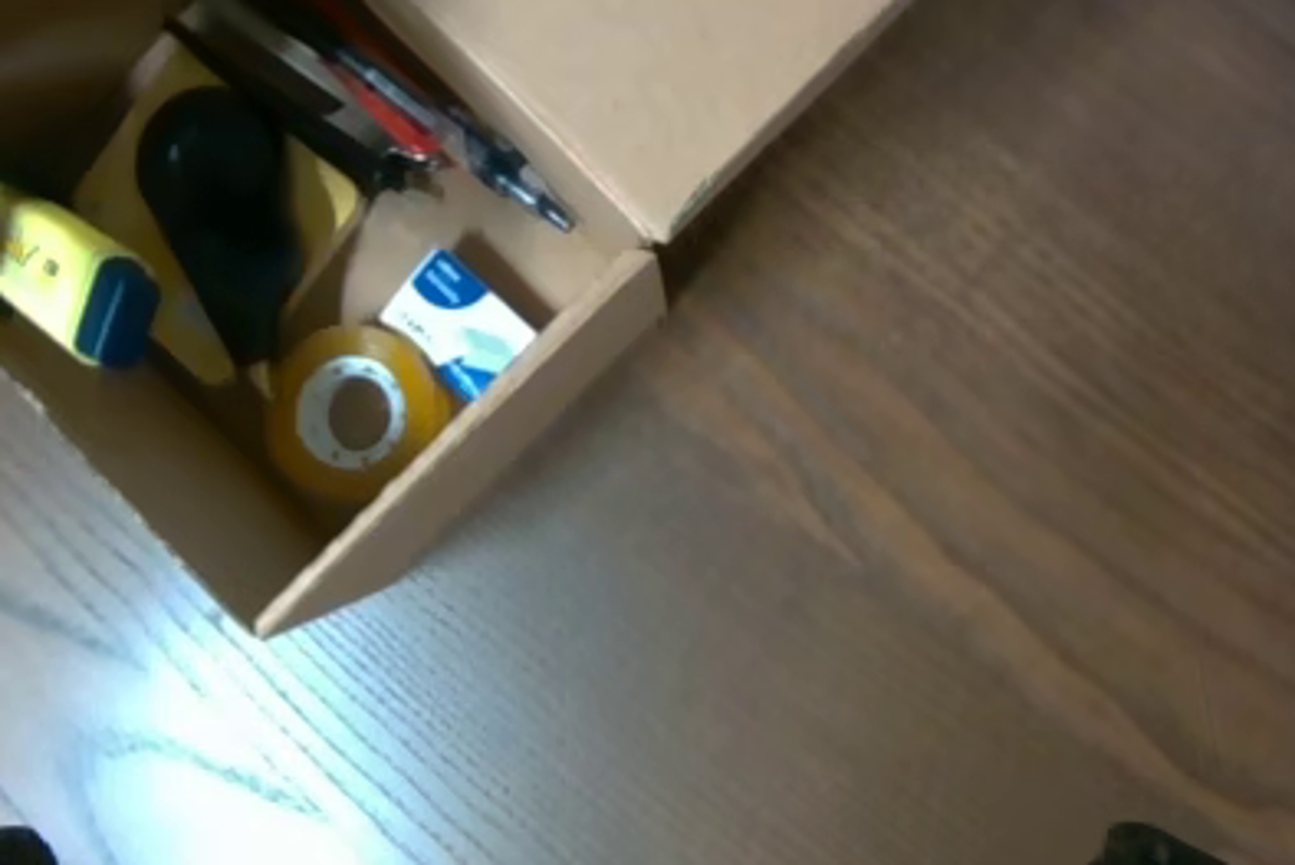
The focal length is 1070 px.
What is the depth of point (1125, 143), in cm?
31.7
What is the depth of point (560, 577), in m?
0.349
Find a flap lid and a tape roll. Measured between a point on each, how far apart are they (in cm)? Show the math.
Flap lid: at (665, 37), depth: about 23.4 cm
Tape roll: at (363, 409), depth: about 33.6 cm
Gap across the image: about 11.1 cm
Depth gap = 33.6 - 23.4 = 10.2 cm
Distance = sqrt(gap across the image^2 + depth gap^2) = sqrt(11.1^2 + 10.2^2) = 15.1 cm
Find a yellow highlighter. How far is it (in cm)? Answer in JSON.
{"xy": [57, 268], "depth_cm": 23.0}
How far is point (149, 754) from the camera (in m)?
0.373
